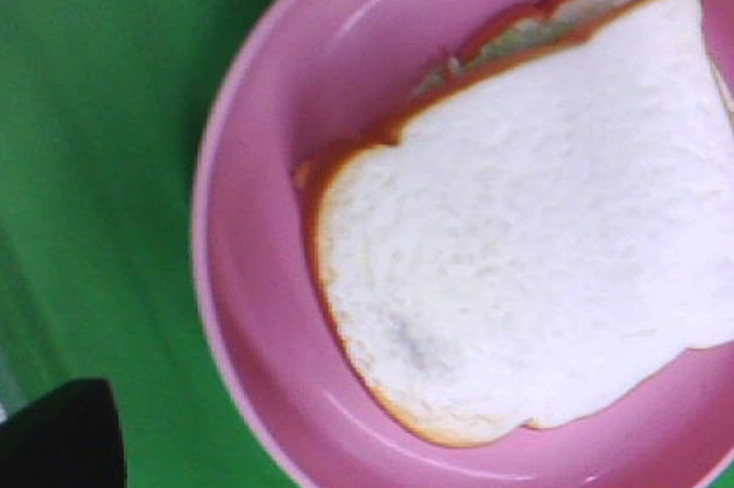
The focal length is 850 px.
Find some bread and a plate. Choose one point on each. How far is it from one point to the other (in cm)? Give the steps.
Bread: pixel (549, 232), depth ≈ 24.6 cm
Plate: pixel (358, 30), depth ≈ 26.1 cm
Gap across the image ≈ 8.4 cm
Depth gap = 26.1 − 24.6 = 1.5 cm
Total distance = √(gap across the image² + depth gap²) = √(8.4² + 1.5²) = 8.5 cm
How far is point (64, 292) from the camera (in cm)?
25.7
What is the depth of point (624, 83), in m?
0.247
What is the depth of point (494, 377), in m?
0.249
